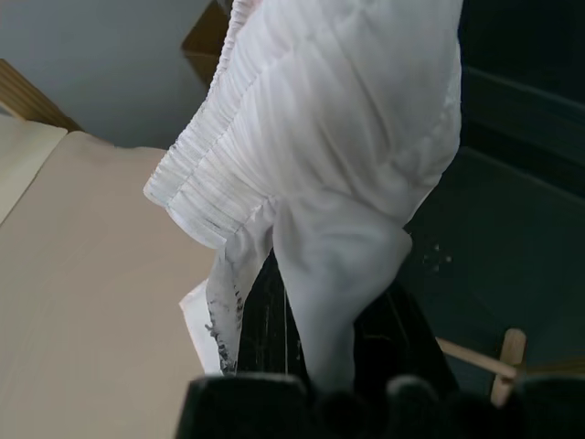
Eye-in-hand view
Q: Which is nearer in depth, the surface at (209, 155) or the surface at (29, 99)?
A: surface at (209, 155)
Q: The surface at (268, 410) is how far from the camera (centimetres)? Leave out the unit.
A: 4.5
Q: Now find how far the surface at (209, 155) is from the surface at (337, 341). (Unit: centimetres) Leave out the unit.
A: 6.5
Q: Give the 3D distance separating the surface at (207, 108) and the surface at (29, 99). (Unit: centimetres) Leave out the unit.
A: 52.4
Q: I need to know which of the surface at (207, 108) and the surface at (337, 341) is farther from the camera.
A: surface at (207, 108)
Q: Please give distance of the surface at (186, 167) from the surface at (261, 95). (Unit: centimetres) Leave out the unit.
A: 4.3
